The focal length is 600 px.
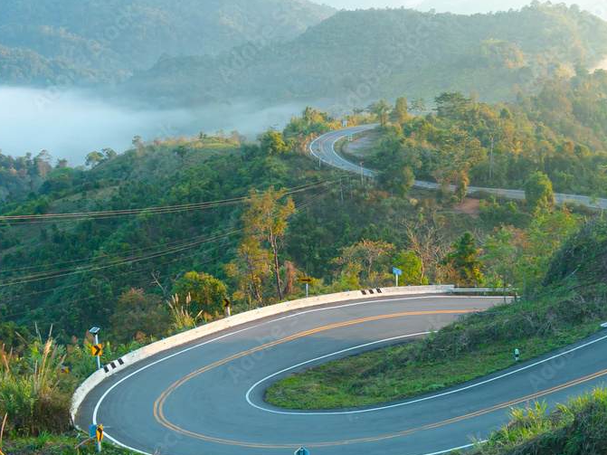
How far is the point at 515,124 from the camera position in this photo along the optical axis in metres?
62.2

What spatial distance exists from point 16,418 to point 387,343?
1306 cm

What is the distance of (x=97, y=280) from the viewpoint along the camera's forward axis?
4495 cm

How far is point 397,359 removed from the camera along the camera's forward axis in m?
18.7

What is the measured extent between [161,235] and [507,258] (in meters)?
28.2

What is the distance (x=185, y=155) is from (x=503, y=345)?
56921mm

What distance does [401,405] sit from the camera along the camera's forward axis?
50.8 ft

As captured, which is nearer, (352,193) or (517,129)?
(352,193)

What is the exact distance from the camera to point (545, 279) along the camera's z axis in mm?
19248

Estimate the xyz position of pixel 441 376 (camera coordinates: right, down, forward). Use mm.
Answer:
(3803, 4118, 16576)

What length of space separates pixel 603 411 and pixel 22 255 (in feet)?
176

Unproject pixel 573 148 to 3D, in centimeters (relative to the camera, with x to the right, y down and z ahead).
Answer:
(2551, -742, 5560)

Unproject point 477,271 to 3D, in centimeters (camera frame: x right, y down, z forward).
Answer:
(898, 229, 3078)

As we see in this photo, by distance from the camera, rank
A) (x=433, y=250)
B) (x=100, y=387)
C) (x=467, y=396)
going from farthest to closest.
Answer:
(x=433, y=250) > (x=100, y=387) > (x=467, y=396)

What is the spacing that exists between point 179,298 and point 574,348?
1761 centimetres

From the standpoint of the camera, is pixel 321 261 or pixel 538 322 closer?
pixel 538 322

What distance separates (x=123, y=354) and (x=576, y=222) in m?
24.1

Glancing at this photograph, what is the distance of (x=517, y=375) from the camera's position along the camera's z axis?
599 inches

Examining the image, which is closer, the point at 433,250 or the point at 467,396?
the point at 467,396

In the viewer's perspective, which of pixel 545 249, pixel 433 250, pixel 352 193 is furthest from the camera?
pixel 352 193

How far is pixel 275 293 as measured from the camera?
35.0m

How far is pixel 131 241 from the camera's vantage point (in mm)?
48105

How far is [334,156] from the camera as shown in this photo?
185ft
